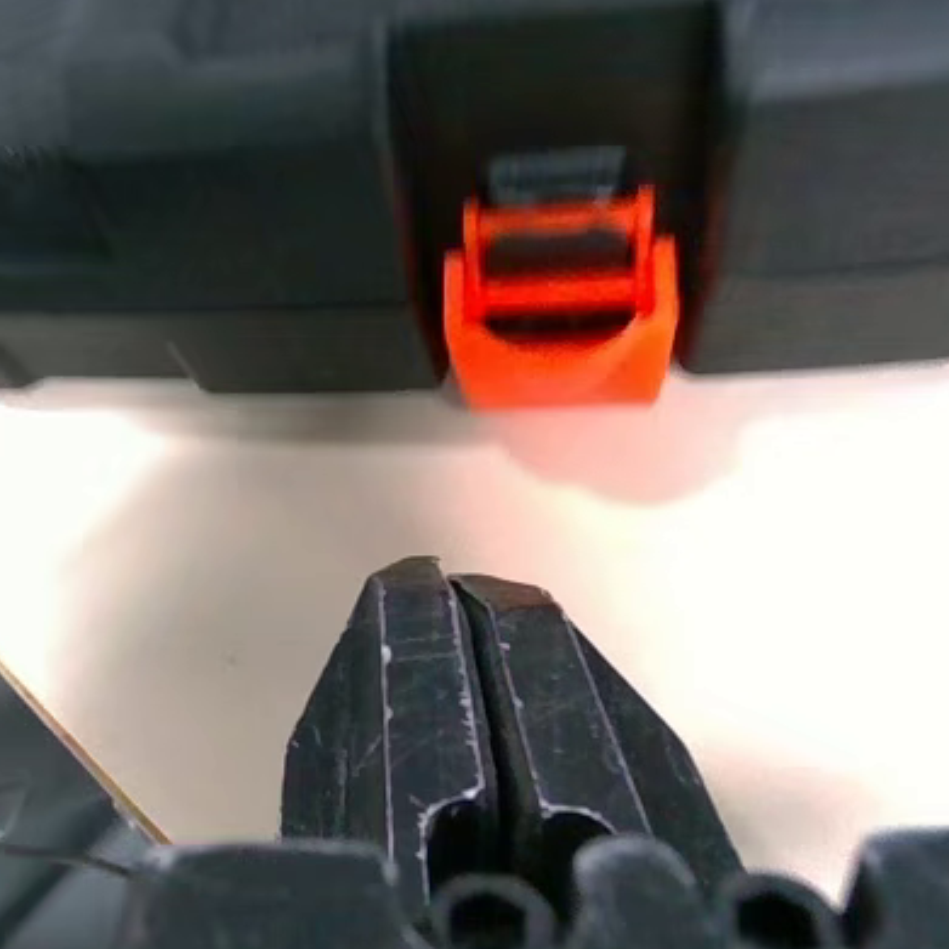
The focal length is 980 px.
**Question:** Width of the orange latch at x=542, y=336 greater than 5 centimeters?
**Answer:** No.

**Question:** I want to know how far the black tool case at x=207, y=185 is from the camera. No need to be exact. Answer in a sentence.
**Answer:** It's about 12 centimeters away.

